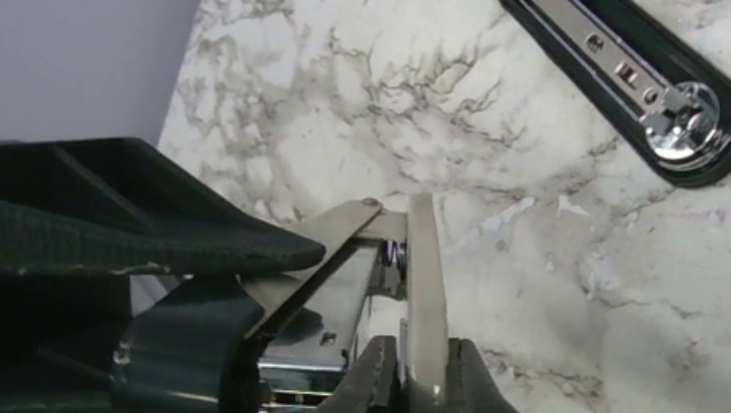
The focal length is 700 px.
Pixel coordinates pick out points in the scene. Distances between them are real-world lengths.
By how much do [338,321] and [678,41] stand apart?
183 mm

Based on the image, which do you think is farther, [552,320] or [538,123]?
[538,123]

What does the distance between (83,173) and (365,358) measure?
0.332ft

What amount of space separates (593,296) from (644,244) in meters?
0.030

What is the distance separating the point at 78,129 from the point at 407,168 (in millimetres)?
429

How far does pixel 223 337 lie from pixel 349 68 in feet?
1.092

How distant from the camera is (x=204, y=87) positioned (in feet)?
2.060

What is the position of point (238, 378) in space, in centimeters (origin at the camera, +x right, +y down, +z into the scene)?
(-2.4, 3.3, 13.5)

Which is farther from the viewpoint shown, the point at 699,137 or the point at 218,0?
the point at 218,0

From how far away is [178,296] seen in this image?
15.3 centimetres

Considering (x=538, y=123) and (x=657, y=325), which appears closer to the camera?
(x=657, y=325)

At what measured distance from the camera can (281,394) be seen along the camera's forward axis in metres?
0.138

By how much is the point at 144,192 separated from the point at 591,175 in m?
0.175

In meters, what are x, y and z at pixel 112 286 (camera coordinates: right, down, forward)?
(-0.075, 0.025, 0.220)

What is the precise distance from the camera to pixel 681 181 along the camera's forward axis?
0.245 metres

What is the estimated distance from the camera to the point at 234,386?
0.441ft

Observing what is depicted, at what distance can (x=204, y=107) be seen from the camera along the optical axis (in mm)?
620

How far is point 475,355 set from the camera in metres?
0.127

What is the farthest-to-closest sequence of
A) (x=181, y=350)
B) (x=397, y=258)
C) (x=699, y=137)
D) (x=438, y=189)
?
(x=438, y=189)
(x=699, y=137)
(x=397, y=258)
(x=181, y=350)

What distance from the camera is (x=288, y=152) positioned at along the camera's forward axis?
0.492 meters

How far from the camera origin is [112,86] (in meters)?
0.701

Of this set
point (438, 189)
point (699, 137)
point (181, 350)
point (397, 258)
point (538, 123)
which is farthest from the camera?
point (438, 189)

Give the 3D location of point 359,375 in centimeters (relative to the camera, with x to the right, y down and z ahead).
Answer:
(-0.1, 2.9, 11.8)
